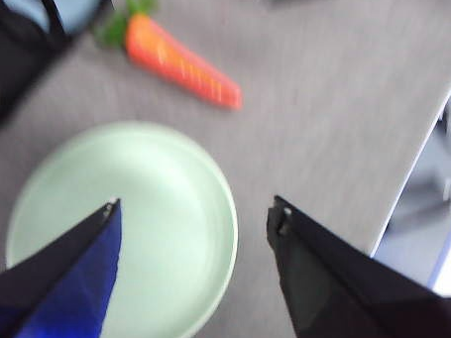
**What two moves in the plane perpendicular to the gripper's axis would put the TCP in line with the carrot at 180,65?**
Shift 0.017 meters left and 0.032 meters down.

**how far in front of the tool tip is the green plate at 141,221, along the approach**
0.240 meters.

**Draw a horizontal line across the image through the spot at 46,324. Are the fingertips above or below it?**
The fingertips appear above the spot at 46,324 in the image.

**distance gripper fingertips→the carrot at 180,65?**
Roughly 0.329 meters.

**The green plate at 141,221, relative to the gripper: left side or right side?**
My answer: left.

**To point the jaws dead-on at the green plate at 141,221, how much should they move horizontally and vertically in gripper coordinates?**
It's 0.051 meters left and 0.153 meters down.

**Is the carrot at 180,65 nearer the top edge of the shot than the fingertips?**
Yes.

